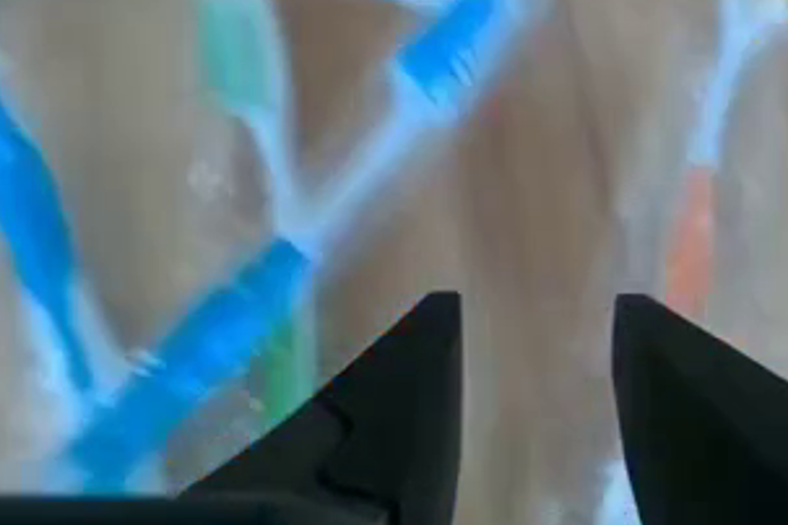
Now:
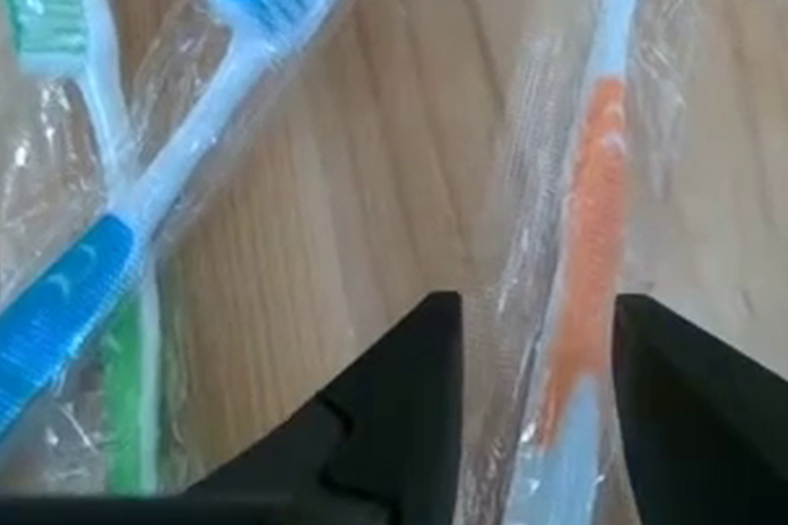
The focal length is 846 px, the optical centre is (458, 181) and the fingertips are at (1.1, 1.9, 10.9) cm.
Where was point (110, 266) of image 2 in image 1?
[281, 282]
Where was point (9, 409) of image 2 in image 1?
[188, 394]
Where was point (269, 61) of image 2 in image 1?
[431, 129]
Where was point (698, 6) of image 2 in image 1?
[777, 118]
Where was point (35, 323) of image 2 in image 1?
[215, 324]
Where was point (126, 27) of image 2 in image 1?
[303, 84]
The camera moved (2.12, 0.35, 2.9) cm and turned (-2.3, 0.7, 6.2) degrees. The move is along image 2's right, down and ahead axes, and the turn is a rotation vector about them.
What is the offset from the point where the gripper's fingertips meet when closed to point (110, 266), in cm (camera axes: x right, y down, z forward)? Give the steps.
Match in image 1: (281, 282)
Lens distortion: small
Without the rotation = (281, 282) rotated by (2.3, -0.7, -6.2) degrees = (281, 267)
Shift in x = 281 - 110 = 171 px
Pixels from centre = 281 - 458 = -177 px
Depth = (focal length · move right - pixels from centre · move ahead) / shift = (846 · 2.12 - (-177) · 2.9) / 171 = (1793.52 - (-513.3)) / 171 = 2306.82 / 171 = 13.5 cm
Right of the camera = (x - centre x) · depth / focal length = (110 - 458) · 13.5 / 846 = -5.6 cm
Down from the camera = (y - centre y) · depth / focal length = (266 - 181) · 13.5 / 846 = 1.4 cm
Offset = (right, down, depth) - fingertips = (-5.6, 1.4, 13.5) - (1.1, 1.9, 10.9) = (-6.7, -0.5, 2.6) cm
Between the fingers? no
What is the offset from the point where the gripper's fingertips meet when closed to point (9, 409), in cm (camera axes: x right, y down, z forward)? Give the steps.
Match in image 1: (188, 394)
Lens distortion: small
Without the rotation = (188, 394) rotated by (2.3, -0.7, -6.2) degrees = (202, 387)
Shift in x = 202 - 9 = 193 px
Pixels from centre = 202 - 458 = -256 px
Depth = (focal length · move right - pixels from centre · move ahead) / shift = (846 · 2.12 - (-256) · 2.9) / 193 = (1793.52 - (-742.4)) / 193 = 2535.92 / 193 = 13.1 cm
Right of the camera = (x - centre x) · depth / focal length = (9 - 458) · 13.1 / 846 = -7.0 cm
Down from the camera = (y - centre y) · depth / focal length = (409 - 181) · 13.1 / 846 = 3.5 cm
Offset = (right, down, depth) - fingertips = (-7.0, 3.5, 13.1) - (1.1, 1.9, 10.9) = (-8.1, 1.6, 2.2) cm
Between the fingers? no
